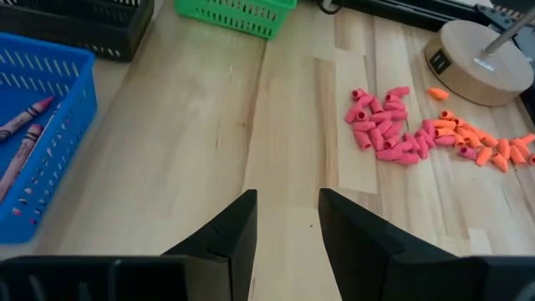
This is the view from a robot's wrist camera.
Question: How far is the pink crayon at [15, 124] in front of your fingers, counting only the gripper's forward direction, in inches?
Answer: About 4.7 in.

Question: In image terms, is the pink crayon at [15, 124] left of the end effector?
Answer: Yes

